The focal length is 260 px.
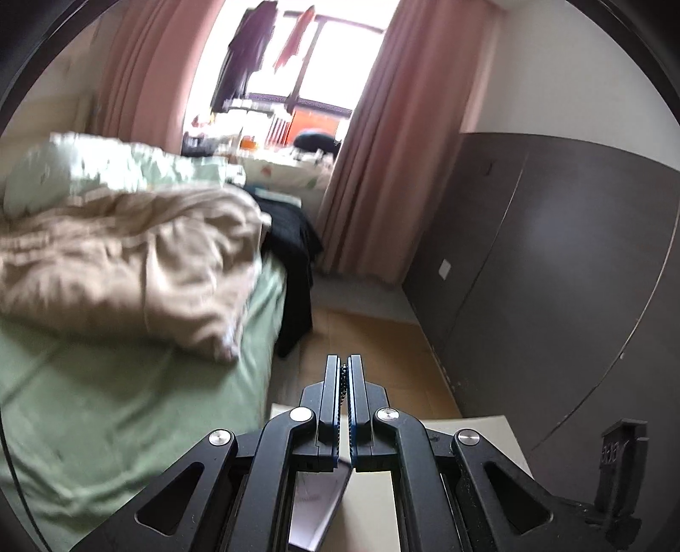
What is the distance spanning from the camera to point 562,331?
0.590 metres

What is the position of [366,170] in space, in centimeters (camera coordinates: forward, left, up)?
(134.1, -13.3, 69.9)

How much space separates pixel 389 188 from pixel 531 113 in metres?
0.933

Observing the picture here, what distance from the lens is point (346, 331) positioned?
1264 mm

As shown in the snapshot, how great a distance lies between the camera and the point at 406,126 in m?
1.223

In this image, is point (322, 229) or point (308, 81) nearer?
point (322, 229)

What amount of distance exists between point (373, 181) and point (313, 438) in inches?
59.40

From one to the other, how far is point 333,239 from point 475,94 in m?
1.365

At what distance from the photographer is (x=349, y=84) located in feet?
6.105

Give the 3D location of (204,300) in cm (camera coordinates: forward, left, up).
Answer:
(40.3, 23.4, -0.9)

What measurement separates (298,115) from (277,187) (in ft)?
3.238

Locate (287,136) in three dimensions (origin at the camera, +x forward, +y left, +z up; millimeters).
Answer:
(1939, 476, 1389)

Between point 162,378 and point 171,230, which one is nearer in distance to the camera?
point 162,378

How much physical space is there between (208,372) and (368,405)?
33.5cm

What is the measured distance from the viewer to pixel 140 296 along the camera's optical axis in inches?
12.08

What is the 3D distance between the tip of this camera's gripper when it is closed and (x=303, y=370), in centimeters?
90.3

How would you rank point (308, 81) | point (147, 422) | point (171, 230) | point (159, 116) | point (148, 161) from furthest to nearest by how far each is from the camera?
point (308, 81) → point (159, 116) → point (148, 161) → point (171, 230) → point (147, 422)

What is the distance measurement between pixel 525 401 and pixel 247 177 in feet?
5.777

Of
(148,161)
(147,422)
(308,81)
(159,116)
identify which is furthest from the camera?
(308,81)

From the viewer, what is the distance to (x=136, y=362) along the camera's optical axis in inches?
11.57

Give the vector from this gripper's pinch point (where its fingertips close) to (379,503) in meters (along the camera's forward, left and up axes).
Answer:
(0.114, -0.046, -0.221)

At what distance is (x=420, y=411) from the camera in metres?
0.940

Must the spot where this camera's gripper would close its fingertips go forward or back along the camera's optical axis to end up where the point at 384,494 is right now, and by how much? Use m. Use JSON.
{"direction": "forward", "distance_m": 0.127}

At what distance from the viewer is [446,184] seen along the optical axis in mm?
1443

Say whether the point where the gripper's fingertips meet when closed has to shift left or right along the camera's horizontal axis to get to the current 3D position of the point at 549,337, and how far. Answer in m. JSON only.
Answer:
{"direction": "right", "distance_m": 0.663}

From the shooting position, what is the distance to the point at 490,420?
1.304 feet

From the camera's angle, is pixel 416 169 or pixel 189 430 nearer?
pixel 189 430
